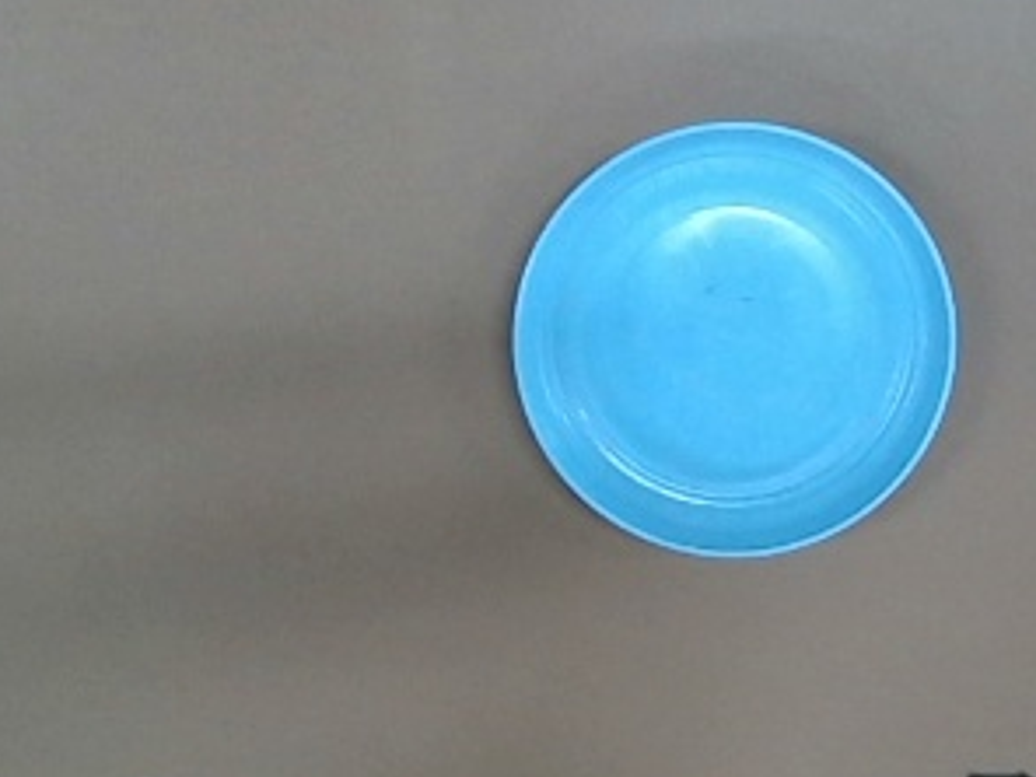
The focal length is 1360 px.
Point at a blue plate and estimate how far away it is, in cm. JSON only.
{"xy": [736, 320], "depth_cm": 62.0}
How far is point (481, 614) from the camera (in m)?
0.652
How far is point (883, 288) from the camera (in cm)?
61.0
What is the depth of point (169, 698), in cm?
66.3
